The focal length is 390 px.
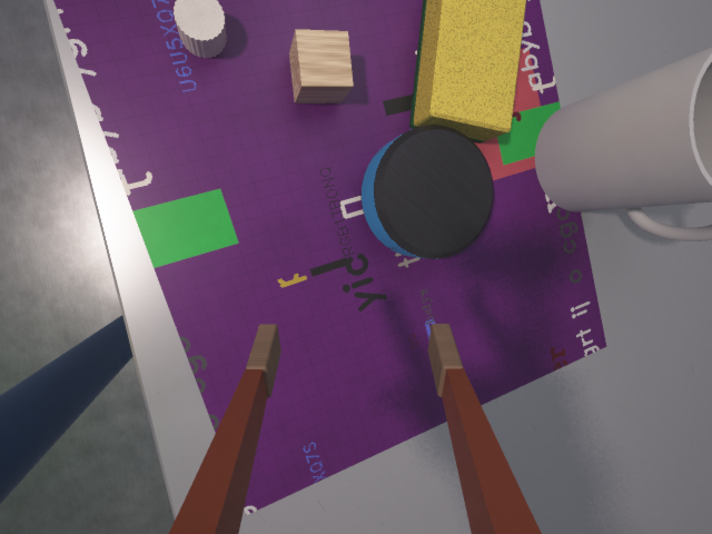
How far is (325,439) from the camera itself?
27.5cm

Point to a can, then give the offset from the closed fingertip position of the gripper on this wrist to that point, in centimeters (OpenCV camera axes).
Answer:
(428, 193), offset (4.6, -6.8, 12.2)

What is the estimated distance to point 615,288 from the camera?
1.117 feet

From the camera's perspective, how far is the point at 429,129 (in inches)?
9.56

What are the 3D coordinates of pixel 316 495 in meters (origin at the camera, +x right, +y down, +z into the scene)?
(-0.028, 0.161, 0.277)

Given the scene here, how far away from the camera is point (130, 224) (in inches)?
9.12

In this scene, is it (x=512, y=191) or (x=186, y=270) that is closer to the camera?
(x=186, y=270)

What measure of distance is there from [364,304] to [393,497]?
0.491ft

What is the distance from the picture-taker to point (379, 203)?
0.239 m

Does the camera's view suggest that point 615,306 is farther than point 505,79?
Yes

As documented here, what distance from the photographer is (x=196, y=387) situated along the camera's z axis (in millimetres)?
249

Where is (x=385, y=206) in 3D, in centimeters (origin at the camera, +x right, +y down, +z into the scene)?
(1.8, -3.7, 23.8)

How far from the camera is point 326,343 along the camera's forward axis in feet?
0.886

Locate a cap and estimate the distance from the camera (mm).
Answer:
(200, 26), 214 mm

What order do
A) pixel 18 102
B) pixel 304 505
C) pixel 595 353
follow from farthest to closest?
1. pixel 18 102
2. pixel 595 353
3. pixel 304 505

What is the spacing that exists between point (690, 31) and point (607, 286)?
0.235 meters

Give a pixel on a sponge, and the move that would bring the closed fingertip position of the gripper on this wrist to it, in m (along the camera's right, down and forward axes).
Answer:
[467,66], offset (0.071, -0.149, 0.124)

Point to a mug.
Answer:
(635, 147)

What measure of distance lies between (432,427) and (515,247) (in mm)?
153

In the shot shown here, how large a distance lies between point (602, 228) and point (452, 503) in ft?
0.842

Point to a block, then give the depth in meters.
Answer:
(320,66), 0.225 meters

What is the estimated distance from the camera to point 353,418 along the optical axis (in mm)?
280
